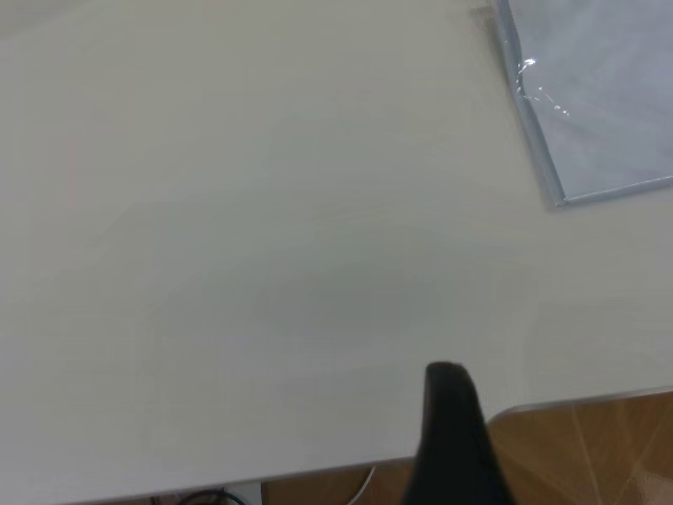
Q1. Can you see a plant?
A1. No.

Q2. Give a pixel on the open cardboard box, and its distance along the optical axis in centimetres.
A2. I can't tell, because I don't see any open cardboard box.

